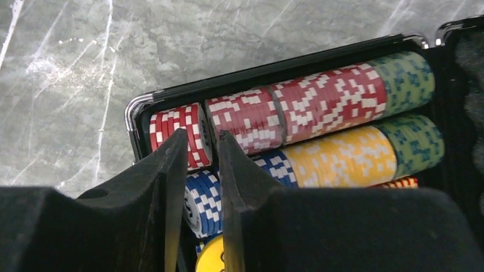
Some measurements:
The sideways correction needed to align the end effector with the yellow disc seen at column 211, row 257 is 0.004 m right.
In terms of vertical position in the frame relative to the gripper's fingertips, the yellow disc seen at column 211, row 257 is further down.
